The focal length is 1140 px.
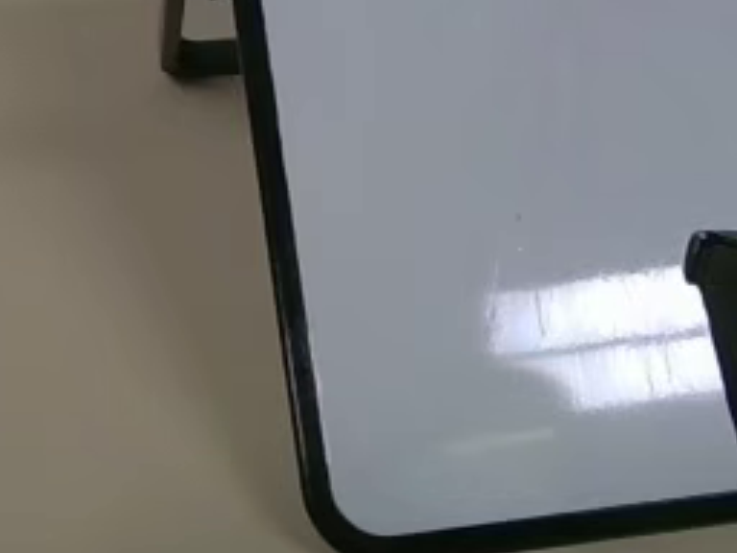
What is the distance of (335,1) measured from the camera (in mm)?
228

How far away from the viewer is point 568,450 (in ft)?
0.70

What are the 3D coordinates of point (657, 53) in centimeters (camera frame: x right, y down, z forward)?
(5.8, -4.5, 23.4)

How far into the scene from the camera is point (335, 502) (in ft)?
0.68

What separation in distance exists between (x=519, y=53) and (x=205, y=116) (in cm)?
9.8

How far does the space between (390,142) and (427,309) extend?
0.03 meters

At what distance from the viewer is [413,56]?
227 mm

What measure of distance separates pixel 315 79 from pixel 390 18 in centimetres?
2.0

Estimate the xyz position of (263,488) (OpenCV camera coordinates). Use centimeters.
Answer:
(-2.0, 3.9, 21.4)

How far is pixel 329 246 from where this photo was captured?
0.22 metres

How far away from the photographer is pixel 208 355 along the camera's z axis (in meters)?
0.24

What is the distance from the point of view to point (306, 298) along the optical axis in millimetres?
213

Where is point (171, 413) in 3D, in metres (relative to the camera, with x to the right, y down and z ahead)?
(-0.039, 0.027, 0.225)

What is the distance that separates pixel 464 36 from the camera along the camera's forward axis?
229mm

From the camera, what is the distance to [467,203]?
0.22m

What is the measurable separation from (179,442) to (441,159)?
7.4 cm
